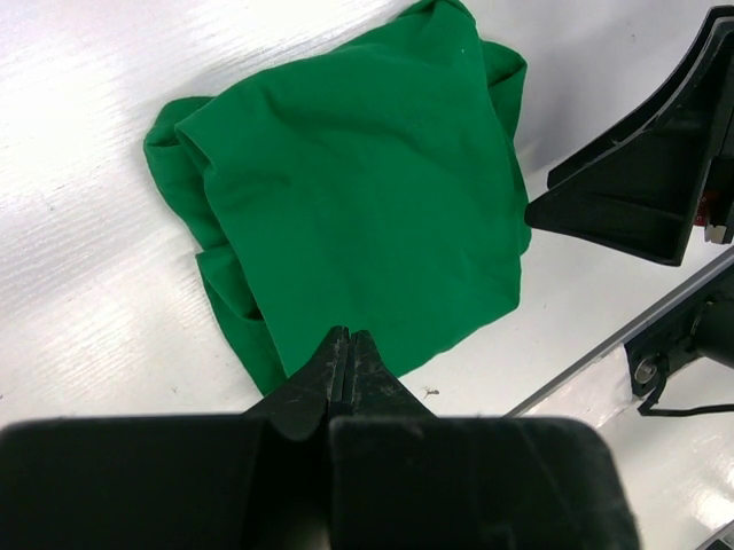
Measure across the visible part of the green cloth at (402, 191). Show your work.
Physical span ≈ 18.3 cm
Edge pixels: (202, 272), (512, 147)
Span in the image = √((512 − 202)² + (272 − 147)²) = 334 px
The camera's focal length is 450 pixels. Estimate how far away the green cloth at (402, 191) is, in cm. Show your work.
Depth = focal length × physical span / span in the image = 450 × 18.3 / 334 = 24.7 cm
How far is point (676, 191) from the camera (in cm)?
19.8
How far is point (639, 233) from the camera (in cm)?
21.4
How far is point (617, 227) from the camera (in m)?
0.220
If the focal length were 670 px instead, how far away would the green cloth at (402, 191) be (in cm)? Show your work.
Depth = focal length × physical span / span in the image = 670 × 18.3 / 334 = 36.7 cm
